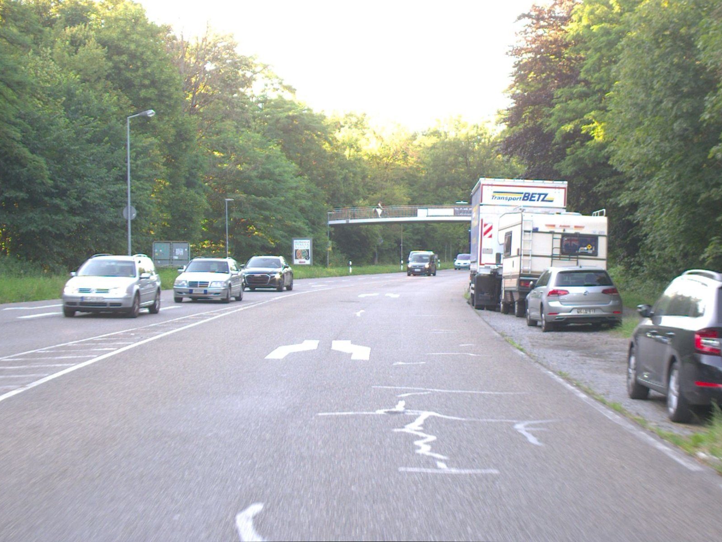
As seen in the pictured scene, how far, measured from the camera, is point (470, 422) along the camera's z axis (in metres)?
14.3

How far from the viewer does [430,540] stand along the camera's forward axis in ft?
27.2

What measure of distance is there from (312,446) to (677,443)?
3191 millimetres

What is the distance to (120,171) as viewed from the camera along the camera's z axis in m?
71.4

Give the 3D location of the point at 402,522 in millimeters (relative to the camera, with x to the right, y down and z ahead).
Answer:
(238, 1443, 8936)

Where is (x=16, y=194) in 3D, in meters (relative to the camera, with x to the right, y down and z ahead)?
(-14.99, -3.29, 67.19)

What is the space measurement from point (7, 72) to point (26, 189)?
8.97m

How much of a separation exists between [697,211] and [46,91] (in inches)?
1534

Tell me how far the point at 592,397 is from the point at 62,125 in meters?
54.4

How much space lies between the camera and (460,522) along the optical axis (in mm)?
8844

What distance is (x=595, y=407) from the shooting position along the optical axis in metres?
15.9

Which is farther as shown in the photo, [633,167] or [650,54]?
[633,167]

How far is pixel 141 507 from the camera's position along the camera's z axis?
9.33 m

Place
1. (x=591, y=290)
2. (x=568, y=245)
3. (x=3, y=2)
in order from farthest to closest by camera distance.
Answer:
1. (x=3, y=2)
2. (x=568, y=245)
3. (x=591, y=290)

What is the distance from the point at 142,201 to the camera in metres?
75.5

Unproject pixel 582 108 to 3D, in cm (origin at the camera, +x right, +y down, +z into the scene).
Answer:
(793, -578, 5538)

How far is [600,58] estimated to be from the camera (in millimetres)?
51820

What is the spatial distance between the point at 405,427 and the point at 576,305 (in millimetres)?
20252

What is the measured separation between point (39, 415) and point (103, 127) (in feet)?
191

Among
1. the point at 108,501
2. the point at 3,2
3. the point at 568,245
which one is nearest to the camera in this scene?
the point at 108,501

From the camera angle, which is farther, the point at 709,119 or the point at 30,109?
the point at 30,109

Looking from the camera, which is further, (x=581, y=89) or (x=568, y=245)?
(x=581, y=89)

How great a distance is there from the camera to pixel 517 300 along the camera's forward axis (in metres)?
42.3
